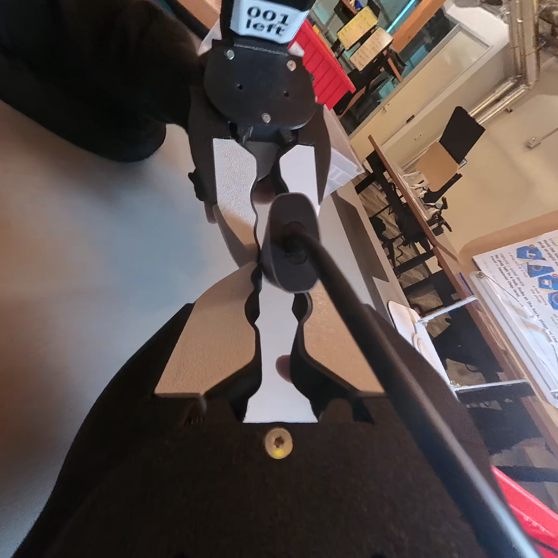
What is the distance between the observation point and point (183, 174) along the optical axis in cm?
28.1

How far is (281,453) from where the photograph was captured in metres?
0.052

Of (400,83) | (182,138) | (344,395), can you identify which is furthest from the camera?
(400,83)

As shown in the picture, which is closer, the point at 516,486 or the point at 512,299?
the point at 516,486

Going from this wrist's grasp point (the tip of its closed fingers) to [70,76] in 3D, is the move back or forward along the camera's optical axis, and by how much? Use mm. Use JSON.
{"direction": "forward", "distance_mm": 54}

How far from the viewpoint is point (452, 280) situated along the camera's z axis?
56.16 inches

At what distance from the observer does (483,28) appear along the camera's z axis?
3740 mm

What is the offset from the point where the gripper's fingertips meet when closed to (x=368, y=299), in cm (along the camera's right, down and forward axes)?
(17.4, 4.8, 31.0)

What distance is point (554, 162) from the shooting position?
10.779ft

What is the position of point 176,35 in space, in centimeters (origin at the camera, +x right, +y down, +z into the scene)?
(-8.4, -19.8, 19.1)

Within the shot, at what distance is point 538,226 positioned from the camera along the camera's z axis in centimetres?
40.3

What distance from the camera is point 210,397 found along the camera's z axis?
0.063 meters

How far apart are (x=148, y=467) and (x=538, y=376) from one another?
1.617ft

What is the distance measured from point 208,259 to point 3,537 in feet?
0.663

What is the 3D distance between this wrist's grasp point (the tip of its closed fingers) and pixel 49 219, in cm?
17.1

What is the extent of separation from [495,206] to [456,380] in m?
2.889

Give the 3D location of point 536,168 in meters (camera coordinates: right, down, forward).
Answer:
(3.749, -1.609, 3.406)

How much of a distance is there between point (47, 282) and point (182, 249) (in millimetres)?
102

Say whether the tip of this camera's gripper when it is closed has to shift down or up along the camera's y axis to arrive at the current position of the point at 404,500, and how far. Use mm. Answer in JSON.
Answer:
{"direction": "down", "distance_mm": 48}

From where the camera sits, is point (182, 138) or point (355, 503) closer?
point (355, 503)

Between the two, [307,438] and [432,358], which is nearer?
[307,438]

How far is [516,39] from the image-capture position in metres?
3.149

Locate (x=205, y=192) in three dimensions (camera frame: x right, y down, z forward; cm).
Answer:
(-4.9, -5.7, 15.6)

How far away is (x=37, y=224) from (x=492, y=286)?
56.9 cm

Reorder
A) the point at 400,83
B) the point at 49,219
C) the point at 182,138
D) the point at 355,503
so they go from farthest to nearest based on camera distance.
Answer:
the point at 400,83 > the point at 182,138 > the point at 49,219 > the point at 355,503

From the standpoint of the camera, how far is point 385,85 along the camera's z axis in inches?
192.67

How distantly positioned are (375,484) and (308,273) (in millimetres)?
60
